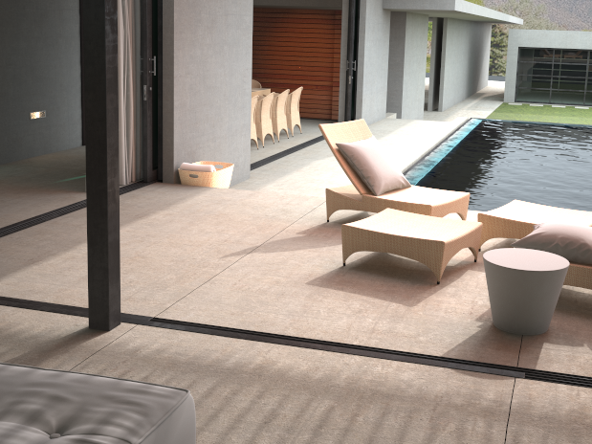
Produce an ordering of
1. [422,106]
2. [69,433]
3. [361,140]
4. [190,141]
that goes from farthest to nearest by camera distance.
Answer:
[422,106]
[190,141]
[361,140]
[69,433]

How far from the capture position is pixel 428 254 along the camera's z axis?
5533 millimetres

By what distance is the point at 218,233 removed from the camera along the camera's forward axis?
6.72 meters

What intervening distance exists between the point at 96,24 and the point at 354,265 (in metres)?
2.59

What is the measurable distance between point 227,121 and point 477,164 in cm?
439

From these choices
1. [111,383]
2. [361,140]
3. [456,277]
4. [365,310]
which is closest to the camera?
[111,383]

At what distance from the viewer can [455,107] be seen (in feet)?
94.4

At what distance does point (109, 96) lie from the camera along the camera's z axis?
4274 mm

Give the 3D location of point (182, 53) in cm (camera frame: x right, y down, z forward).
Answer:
(-116, -172, 860)

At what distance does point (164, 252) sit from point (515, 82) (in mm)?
27844

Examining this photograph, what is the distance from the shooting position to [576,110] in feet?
96.7

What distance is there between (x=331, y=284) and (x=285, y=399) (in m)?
1.78

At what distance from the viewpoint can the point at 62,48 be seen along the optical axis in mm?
10336

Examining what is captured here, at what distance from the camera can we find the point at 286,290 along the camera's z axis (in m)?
5.35

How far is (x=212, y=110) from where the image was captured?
9.48 m

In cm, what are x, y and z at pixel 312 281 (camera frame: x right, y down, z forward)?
(11, 39, 554)

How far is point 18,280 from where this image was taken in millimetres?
5412

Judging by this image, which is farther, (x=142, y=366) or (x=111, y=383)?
(x=142, y=366)

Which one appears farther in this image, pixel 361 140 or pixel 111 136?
pixel 361 140

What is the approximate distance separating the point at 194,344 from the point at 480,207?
19.0 feet

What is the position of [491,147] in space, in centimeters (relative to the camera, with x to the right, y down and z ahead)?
(335, -127, 1435)

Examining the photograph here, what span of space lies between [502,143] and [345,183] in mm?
5388
